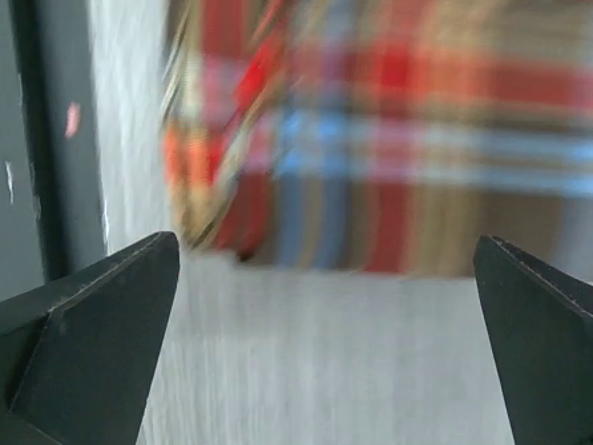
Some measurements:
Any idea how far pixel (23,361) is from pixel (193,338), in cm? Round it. 14 centimetres
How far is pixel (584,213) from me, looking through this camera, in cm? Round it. 19 centimetres
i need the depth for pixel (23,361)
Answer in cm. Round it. 8 centimetres
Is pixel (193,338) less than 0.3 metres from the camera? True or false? true
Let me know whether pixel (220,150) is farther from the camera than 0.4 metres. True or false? false
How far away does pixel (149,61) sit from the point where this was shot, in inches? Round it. 7 inches
